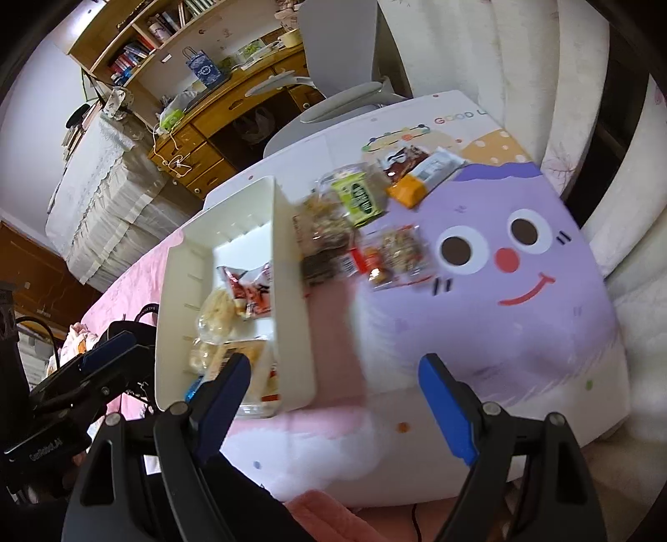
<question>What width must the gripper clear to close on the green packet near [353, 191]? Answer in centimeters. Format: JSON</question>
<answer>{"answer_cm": 4.2}</answer>
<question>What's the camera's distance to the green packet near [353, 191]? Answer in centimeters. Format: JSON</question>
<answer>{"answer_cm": 32.7}</answer>
